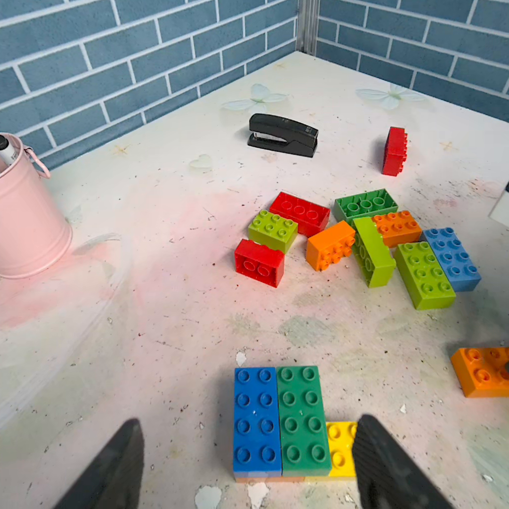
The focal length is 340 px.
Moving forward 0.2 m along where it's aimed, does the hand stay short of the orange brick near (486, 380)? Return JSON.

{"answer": false}

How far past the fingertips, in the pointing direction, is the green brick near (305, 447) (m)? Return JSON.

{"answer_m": 0.076}

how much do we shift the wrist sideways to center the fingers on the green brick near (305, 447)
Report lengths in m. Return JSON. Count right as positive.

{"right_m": 0.037}

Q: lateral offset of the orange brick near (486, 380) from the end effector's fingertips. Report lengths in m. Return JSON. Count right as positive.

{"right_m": 0.185}

